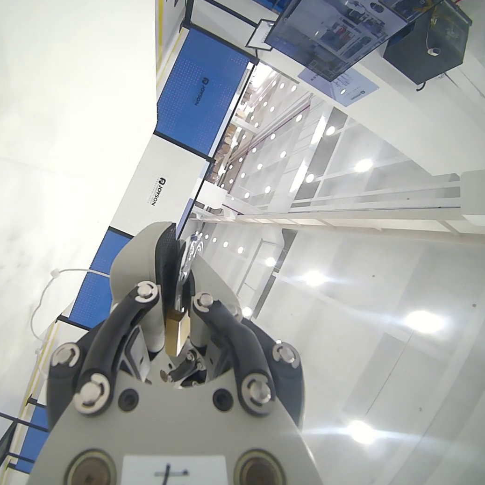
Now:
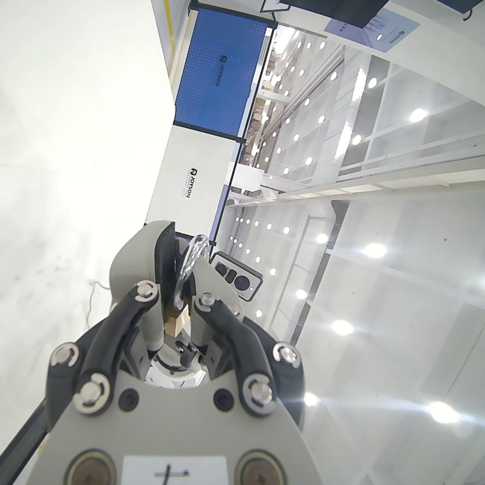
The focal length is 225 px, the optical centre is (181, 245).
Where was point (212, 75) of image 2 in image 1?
[193, 93]
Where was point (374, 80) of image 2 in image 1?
[332, 128]
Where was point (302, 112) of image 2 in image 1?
[267, 144]
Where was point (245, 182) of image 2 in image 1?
[209, 199]
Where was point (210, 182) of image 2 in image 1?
[176, 194]
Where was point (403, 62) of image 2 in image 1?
[359, 117]
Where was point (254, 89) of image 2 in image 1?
[230, 115]
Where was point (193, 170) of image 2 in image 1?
[162, 180]
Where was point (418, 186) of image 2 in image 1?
[355, 226]
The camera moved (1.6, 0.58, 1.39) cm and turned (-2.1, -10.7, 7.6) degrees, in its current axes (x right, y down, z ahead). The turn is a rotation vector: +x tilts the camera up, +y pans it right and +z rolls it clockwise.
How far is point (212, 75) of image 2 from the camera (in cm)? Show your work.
Same point in image 1: (193, 93)
Lens distortion: too large to triangulate
Depth by eye ≈ 280.9 cm
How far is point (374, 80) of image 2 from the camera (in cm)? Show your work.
Same point in image 1: (332, 128)
Lens distortion: too large to triangulate
Depth by eye ≈ 603.6 cm
